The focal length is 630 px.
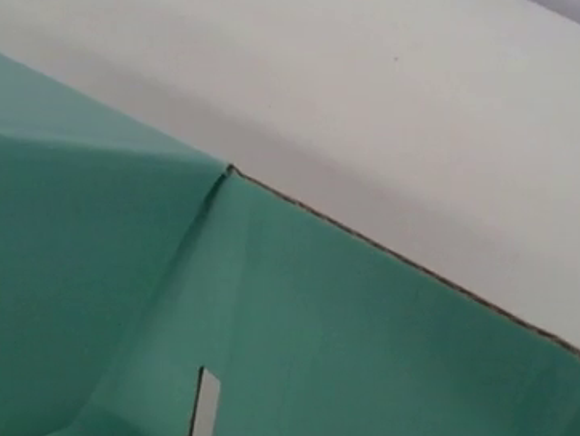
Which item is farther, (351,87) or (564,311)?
(351,87)

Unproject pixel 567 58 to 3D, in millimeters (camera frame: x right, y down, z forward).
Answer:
(170, -97, 383)

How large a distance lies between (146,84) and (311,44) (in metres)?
0.095

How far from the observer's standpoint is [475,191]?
1.022 ft

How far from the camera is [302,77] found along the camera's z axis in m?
0.332

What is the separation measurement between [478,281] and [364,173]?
7.4 centimetres

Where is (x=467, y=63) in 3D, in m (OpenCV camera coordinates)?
(0.102, -0.089, 0.363)

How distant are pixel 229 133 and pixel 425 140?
0.101 metres

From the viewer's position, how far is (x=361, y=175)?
304 millimetres

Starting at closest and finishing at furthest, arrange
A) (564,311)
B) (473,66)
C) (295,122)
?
(564,311) < (295,122) < (473,66)

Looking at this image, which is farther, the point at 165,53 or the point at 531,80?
the point at 531,80

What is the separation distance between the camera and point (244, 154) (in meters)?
0.297

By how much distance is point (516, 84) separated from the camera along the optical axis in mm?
361

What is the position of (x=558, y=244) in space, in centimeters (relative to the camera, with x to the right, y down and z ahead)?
(13.1, 1.3, 30.3)

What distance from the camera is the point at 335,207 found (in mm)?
291

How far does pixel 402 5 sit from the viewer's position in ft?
1.249

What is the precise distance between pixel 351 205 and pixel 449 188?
2.11 inches

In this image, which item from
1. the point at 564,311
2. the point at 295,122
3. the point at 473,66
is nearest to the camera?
the point at 564,311

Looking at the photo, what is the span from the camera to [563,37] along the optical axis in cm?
39.4

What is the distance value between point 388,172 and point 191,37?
12.5 cm

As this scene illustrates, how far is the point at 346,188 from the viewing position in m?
0.298

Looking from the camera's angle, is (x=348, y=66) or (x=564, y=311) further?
(x=348, y=66)

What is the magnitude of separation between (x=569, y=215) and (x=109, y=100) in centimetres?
23.4
